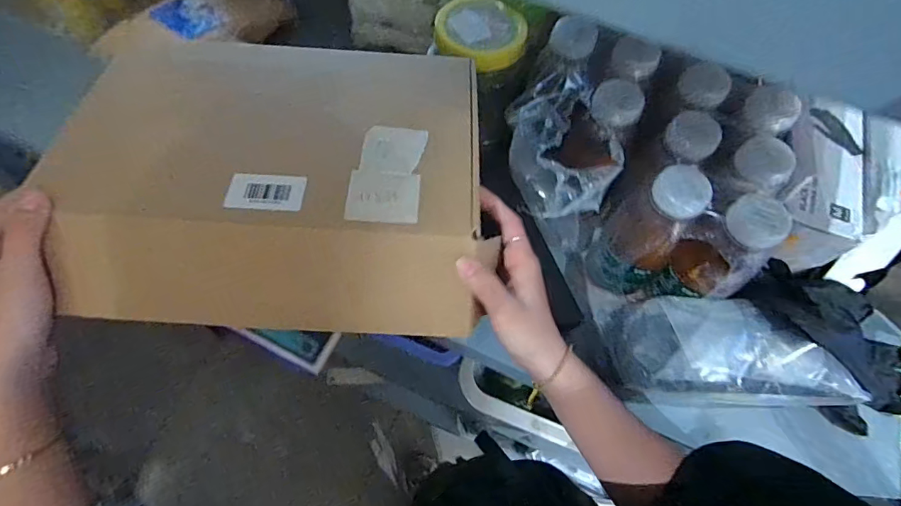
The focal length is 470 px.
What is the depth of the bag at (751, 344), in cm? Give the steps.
Opposite edges: (612, 364), (842, 364)
Physical size ~ 20.5 cm
Size in the image = 842 - 612 = 230 px
Depth = focal length * physical size / size in the image = 470 * 20.5 / 230 = 41.9 cm
